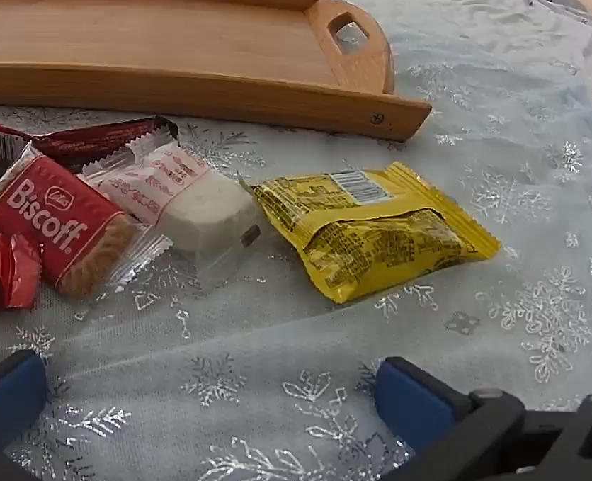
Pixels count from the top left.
The white wrapped cake at (197, 202) and the red Biscoff biscuit at (62, 223) are 4.8 centimetres apart.
The yellow packet at (374, 230) lies at roughly 18.8 centimetres from the camera.
The range from the camera to the red Biscoff biscuit at (62, 223) is 16.9 centimetres.
Pixel (241, 269) and the yellow packet at (374, 230) are 4.9 centimetres apart.
Pixel (322, 350) lies at roughly 15.9 centimetres from the camera.
The direct distance between pixel (186, 158) and pixel (280, 193) works out to 4.0 centimetres.
Looking at pixel (450, 368) and pixel (280, 193), the camera sits closer to pixel (450, 368).
